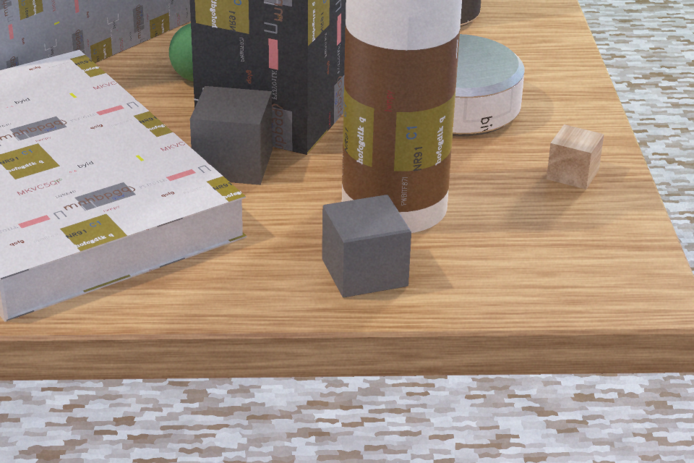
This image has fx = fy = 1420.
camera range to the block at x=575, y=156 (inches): 33.6
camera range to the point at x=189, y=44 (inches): 37.0
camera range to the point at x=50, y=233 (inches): 29.9
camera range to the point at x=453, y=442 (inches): 80.1
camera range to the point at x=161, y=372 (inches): 29.4
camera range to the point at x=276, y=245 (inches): 31.6
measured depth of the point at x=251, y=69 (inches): 34.2
